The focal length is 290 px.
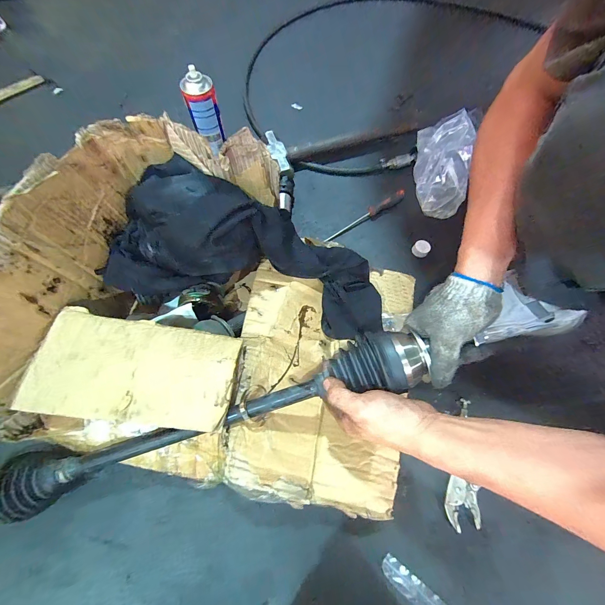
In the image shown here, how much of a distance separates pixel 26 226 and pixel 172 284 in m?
0.182

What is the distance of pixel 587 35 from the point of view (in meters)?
0.211

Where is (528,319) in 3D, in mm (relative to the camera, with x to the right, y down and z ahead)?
(374, 29, 474)

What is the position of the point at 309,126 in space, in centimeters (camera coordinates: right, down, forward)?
(3.3, -87.8, 143.2)

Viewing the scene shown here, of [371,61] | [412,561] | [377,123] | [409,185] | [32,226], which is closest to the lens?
[32,226]

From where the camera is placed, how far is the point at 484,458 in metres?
0.253

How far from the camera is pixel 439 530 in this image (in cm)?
42.7

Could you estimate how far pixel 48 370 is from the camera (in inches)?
14.26

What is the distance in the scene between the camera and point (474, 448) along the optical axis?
0.855 ft

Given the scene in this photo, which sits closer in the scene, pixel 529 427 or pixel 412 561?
pixel 529 427

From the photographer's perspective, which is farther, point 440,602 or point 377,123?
point 377,123

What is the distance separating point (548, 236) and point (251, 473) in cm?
42.7

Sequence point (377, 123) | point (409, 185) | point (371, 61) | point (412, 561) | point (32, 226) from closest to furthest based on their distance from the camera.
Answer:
point (32, 226) → point (412, 561) → point (409, 185) → point (371, 61) → point (377, 123)

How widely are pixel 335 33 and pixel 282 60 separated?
226 millimetres

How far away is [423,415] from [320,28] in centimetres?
133.7

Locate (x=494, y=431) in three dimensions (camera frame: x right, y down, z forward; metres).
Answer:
(0.180, 0.122, 0.270)

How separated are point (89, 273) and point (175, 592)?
18.12 inches

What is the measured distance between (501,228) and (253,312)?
1.163 feet

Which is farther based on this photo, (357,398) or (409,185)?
(409,185)

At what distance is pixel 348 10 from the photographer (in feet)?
3.391

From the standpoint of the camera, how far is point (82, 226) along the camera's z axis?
0.421 m

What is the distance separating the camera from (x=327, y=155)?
694 millimetres

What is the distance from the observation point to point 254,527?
0.414m
